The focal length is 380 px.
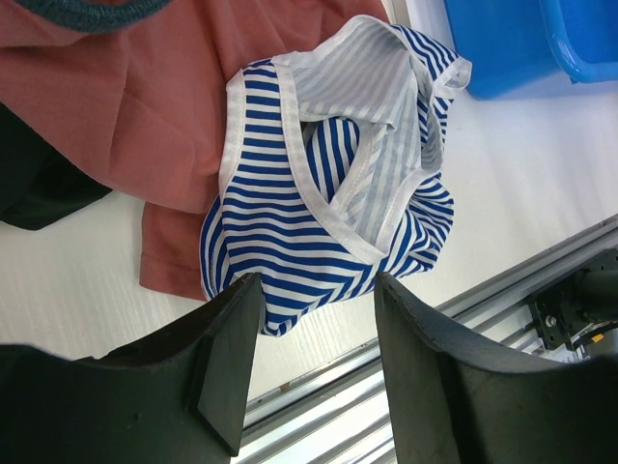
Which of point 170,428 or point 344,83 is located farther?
point 344,83

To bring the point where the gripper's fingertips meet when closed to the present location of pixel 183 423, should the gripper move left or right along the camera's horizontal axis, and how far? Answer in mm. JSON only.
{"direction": "left", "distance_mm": 24}

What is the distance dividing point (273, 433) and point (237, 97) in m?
0.256

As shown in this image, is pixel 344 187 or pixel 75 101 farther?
pixel 344 187

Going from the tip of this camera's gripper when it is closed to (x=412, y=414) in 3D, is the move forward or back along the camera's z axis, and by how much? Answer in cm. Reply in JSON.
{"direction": "back", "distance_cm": 6.1}

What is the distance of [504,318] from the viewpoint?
42.8cm

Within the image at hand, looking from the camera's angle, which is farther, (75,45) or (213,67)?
(213,67)

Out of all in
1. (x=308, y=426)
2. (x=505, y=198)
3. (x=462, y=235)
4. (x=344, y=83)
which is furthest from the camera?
(x=505, y=198)

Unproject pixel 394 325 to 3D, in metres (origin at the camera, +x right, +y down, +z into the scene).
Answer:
(0.023, 0.026, 0.108)

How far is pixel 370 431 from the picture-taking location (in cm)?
33.8

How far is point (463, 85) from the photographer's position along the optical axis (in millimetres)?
394

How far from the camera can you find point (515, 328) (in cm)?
43.4

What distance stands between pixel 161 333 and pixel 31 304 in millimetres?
215

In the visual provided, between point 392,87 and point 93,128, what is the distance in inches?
8.19

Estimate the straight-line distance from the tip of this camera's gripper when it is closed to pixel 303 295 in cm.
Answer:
7.6

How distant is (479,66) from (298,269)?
1.096 feet

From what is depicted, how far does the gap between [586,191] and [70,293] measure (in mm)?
620

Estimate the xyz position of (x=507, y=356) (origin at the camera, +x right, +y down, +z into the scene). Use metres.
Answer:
(0.035, 0.023, 0.068)

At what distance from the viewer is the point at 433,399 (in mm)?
73

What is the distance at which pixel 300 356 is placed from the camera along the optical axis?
319mm

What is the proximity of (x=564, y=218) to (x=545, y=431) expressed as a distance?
1.803 ft

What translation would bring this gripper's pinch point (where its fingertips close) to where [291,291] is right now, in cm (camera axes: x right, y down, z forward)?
(-1.4, 1.5, 7.2)

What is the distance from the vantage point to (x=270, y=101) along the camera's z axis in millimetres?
250

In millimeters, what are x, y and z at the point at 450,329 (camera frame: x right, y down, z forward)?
(32, 23, 88)

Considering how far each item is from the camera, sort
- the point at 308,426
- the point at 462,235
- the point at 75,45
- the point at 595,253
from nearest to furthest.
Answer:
the point at 75,45, the point at 308,426, the point at 462,235, the point at 595,253

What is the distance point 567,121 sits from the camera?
0.523 meters

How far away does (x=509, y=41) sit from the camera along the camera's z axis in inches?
14.48
